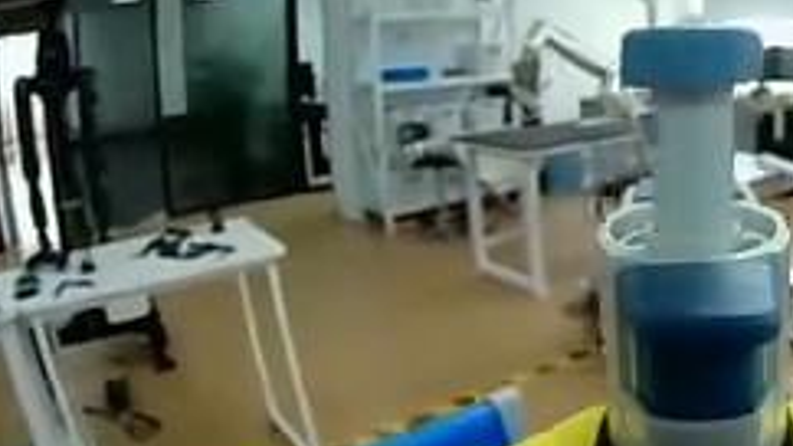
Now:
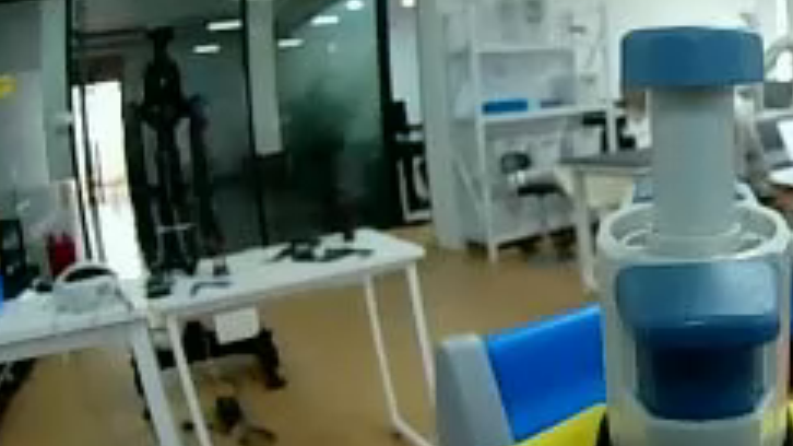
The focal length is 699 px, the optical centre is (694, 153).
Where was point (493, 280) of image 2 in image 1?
[390, 253]
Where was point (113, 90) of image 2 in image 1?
[26, 42]
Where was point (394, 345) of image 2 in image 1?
[269, 338]
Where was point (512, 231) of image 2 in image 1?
[410, 203]
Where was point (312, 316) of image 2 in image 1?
[204, 292]
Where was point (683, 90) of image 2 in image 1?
moved
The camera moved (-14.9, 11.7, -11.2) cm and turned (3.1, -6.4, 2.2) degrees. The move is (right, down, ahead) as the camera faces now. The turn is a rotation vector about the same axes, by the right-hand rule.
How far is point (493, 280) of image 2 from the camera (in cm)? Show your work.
Same point in image 1: (390, 253)
Lens distortion: too large to triangulate
Estimated depth ≈ 413.2 cm
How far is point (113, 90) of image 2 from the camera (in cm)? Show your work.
Same point in image 1: (26, 42)
Lens distortion: too large to triangulate
Estimated depth ≈ 401.4 cm
